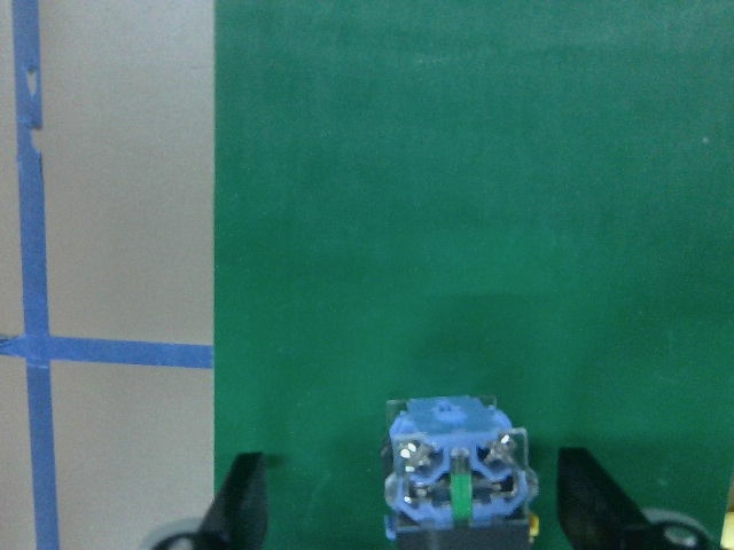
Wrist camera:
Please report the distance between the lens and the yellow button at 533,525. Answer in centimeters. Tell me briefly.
About 14.1 centimetres.
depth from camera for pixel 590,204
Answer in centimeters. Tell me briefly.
Around 14.2 centimetres.
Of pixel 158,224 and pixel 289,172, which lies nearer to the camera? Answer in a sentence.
That's pixel 289,172.
